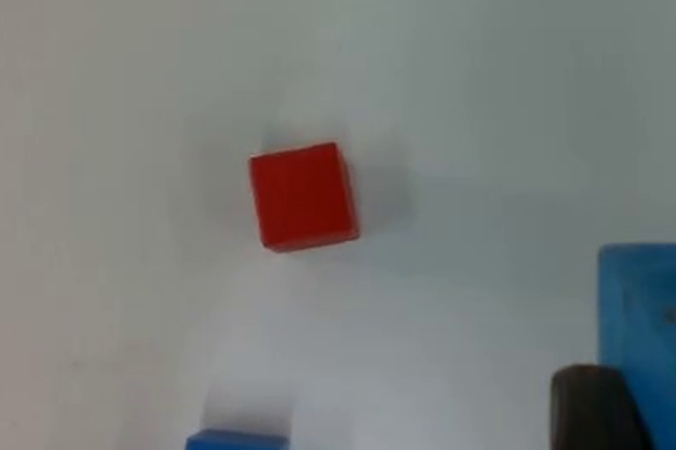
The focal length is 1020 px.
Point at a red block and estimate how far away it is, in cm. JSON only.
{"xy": [304, 203], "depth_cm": 32.6}
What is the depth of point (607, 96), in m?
0.363
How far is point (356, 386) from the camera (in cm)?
34.1
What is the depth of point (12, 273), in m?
0.349
